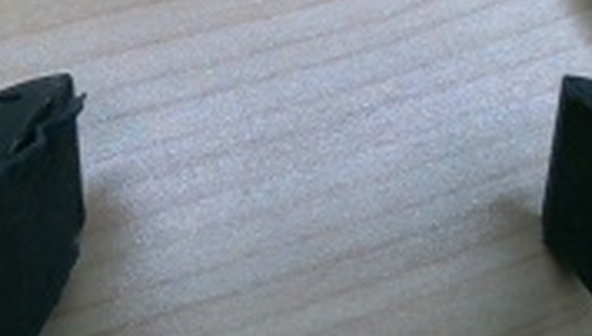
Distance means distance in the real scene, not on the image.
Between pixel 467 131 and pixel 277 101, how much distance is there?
0.097 ft

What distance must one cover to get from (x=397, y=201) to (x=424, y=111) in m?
0.016

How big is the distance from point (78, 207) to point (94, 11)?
1.45 inches

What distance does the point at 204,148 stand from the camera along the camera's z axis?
11.0cm

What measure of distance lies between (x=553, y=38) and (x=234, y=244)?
6.3cm

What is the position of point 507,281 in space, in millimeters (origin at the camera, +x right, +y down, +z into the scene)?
(29, 15, 105)

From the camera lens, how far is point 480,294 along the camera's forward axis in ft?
0.340

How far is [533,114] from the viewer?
0.379 ft

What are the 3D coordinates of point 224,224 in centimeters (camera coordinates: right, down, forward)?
(-1.0, 0.8, 10.5)

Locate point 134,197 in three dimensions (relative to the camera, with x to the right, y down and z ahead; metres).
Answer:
(-0.024, 0.004, 0.106)

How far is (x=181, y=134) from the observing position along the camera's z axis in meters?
0.111

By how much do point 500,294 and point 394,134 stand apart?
1.07 inches

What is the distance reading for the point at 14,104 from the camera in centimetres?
8.3

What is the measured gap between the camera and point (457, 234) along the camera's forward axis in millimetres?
107

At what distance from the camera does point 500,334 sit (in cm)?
10.2

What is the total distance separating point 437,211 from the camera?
0.108 metres

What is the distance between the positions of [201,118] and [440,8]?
0.045 m

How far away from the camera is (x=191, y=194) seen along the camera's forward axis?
0.107 m
